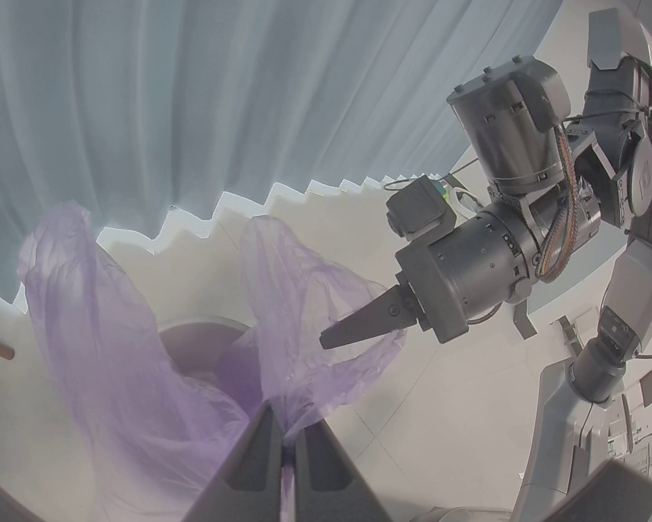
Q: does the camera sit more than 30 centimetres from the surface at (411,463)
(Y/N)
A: Y
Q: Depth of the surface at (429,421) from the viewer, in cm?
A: The distance between the lens and the surface at (429,421) is 56.6 centimetres.
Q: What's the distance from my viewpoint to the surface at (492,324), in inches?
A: The estimated depth of the surface at (492,324) from the camera is 40.5 inches.
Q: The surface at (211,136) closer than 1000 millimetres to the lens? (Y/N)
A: Y
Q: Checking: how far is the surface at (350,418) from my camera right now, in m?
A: The camera is separated from the surface at (350,418) by 0.482 metres.
